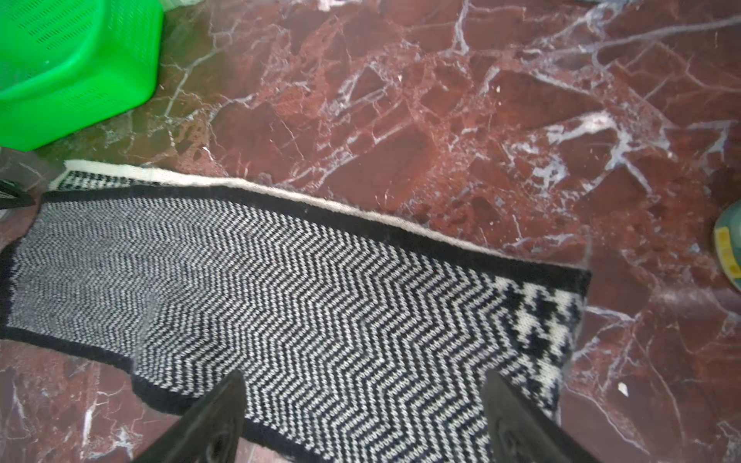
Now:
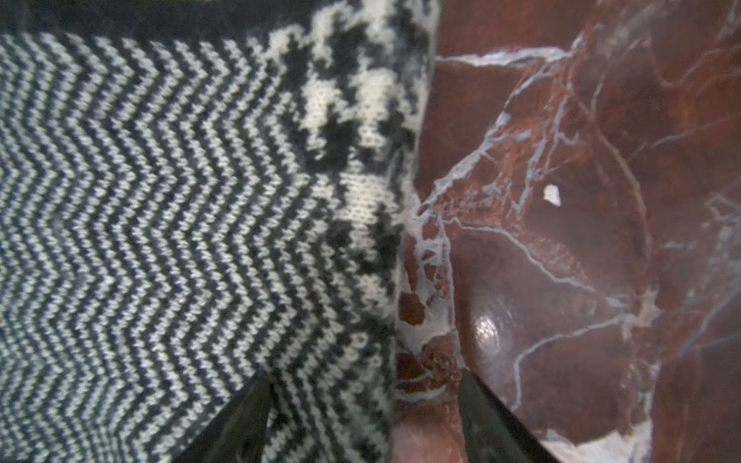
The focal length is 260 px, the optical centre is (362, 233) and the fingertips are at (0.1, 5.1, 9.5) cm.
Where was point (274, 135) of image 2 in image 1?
[496, 325]
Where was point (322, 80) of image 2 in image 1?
[529, 314]
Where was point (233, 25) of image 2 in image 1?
[475, 264]
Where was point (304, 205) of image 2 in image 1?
[512, 364]
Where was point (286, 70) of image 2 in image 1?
[506, 298]
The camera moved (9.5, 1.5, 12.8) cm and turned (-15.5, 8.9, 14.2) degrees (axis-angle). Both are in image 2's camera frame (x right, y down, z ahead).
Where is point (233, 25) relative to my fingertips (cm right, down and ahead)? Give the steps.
Same point in image 1: (475, 264)
Lens distortion: small
Without the rotation = (475, 264) rotated by (15.5, -8.9, -14.2) degrees = (427, 171)
Parallax in x = 427 - 233 = 194 px
Pixels from centre = 427 - 362 = 65 px
Depth = (focal length * move right - pixels from centre * move ahead) / parallax = (260 * 9.5 - 65 * 12.8) / 194 = (2470 - 832) / 194 = 1638 / 194 = 8.4 cm
Right of the camera ≈ -4.2 cm
Down from the camera ≈ -6.3 cm
Offset = (right, down, depth) - fingertips = (-4.2, -6.3, 8.4) - (0.1, 5.1, 9.5) = (-4.3, -11.4, -1.1) cm
Between the fingers? no
